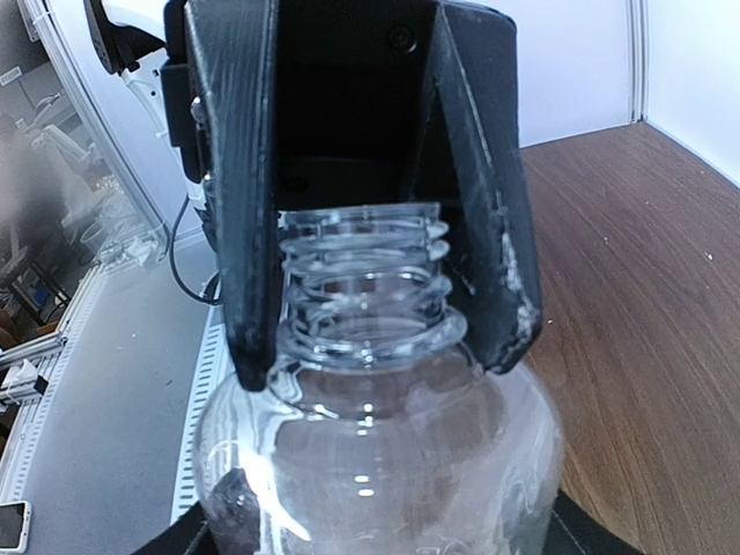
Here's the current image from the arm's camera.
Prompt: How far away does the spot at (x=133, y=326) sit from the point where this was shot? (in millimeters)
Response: About 559 millimeters.

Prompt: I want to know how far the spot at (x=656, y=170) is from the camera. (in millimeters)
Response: The spot at (x=656, y=170) sits about 496 millimeters away.

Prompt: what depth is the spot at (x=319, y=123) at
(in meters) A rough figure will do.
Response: It's about 0.10 meters away.

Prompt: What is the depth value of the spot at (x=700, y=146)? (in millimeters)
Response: Maybe 503 millimeters.

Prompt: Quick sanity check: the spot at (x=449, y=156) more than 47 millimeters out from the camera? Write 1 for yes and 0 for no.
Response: 1

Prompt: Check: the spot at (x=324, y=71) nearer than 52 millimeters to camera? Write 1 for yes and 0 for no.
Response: 0

